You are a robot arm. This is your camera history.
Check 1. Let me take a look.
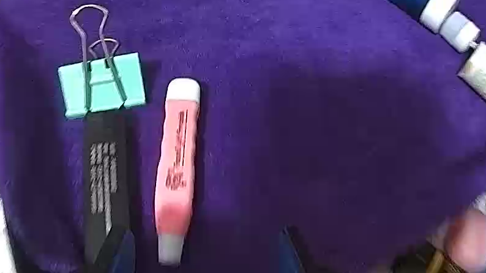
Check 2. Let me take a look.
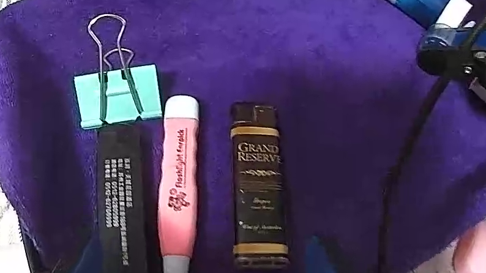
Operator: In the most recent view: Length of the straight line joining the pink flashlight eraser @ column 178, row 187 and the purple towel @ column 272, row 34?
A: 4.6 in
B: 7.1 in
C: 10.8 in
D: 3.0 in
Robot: A
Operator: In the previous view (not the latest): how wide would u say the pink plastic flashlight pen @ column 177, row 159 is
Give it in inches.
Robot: 0.6 in
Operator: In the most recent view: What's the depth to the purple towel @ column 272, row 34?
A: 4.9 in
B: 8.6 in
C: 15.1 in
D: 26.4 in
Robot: B
